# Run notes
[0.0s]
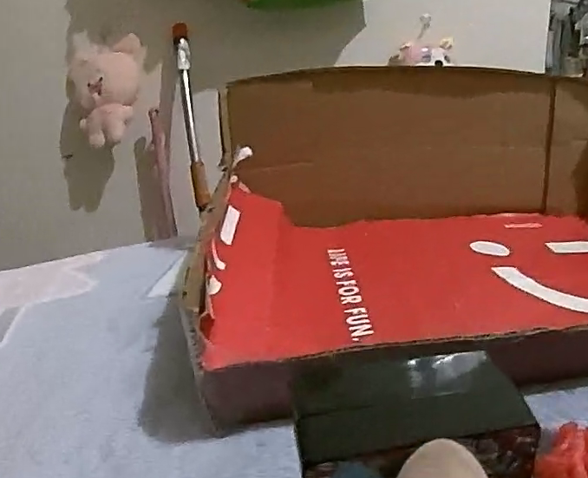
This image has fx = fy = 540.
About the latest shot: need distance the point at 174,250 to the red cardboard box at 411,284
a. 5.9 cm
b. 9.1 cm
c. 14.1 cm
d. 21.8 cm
d. 21.8 cm

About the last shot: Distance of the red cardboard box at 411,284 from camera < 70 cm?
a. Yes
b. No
a. Yes

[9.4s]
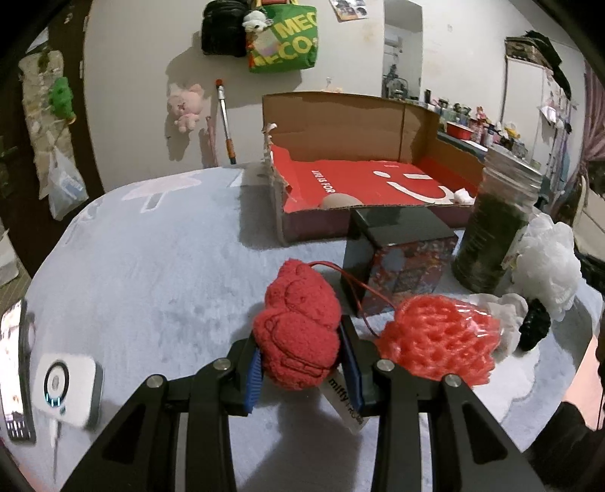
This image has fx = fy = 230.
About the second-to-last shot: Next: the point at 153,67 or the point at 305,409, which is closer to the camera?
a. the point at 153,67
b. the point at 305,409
b. the point at 305,409

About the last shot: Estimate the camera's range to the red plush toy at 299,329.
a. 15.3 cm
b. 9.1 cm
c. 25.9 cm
b. 9.1 cm

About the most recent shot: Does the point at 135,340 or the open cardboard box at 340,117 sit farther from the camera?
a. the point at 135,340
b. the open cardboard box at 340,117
b. the open cardboard box at 340,117

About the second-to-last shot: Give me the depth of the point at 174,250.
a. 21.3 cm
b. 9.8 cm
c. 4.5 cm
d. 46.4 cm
d. 46.4 cm

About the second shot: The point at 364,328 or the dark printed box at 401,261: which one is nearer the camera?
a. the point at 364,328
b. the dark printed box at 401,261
b. the dark printed box at 401,261

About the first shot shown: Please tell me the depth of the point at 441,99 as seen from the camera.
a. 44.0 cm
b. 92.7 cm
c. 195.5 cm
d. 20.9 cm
a. 44.0 cm

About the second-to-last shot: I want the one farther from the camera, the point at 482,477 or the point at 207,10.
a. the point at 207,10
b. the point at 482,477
a. the point at 207,10

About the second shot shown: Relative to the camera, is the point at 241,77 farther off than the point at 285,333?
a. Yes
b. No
a. Yes

